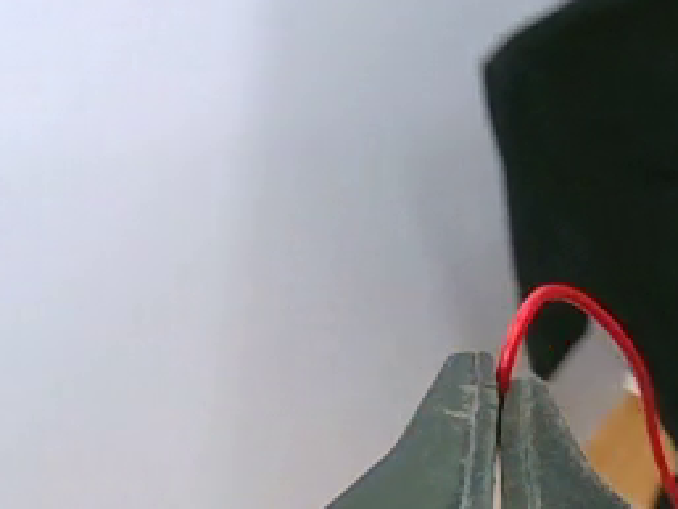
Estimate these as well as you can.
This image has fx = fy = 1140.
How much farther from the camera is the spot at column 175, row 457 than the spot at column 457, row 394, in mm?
635

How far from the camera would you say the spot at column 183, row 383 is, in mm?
762

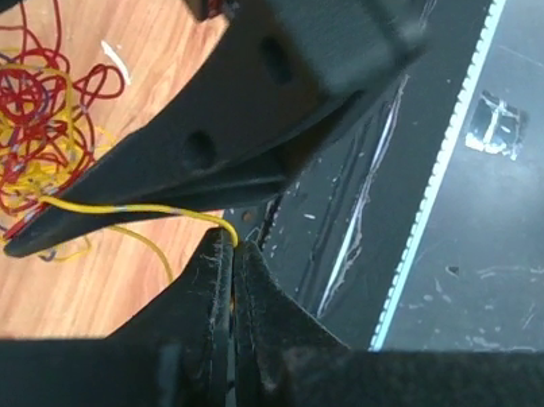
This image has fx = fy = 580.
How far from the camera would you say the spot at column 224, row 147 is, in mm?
108

